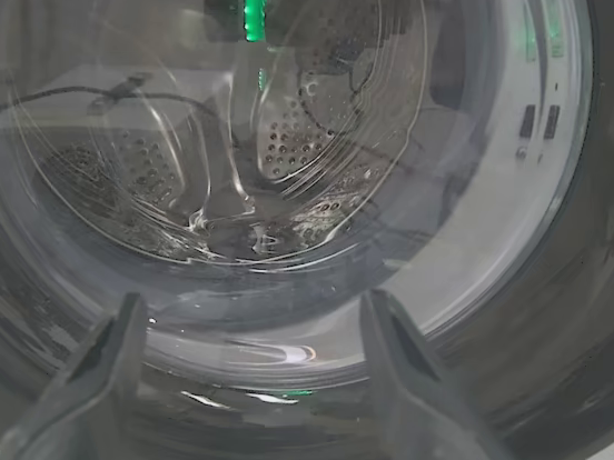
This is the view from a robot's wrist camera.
(1) What's the depth to the surface at (69, 245)?
Solution: 0.349 m
(2) Any idea how far the surface at (83, 257) is from the surface at (38, 217)?
Solution: 0.038 m
(3) Calculate the distance from the surface at (63, 297) to the surface at (69, 245).
Solution: 0.035 m
